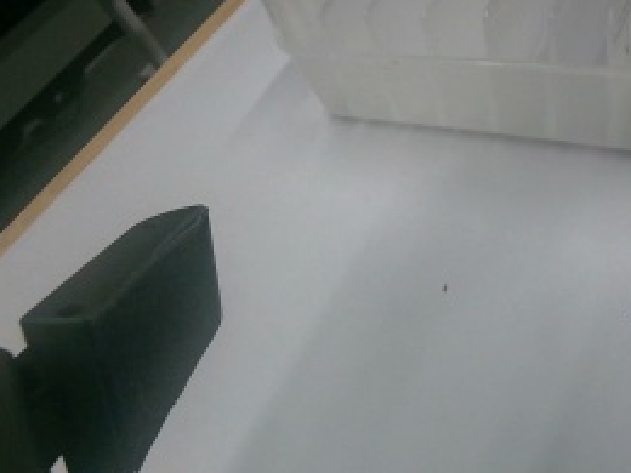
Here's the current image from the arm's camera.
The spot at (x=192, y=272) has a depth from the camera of 9.6 centimeters.
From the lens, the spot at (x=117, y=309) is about 7.5 centimeters away.
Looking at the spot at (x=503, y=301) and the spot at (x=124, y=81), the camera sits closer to the spot at (x=503, y=301).
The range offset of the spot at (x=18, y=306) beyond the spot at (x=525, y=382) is 14.3 centimeters.
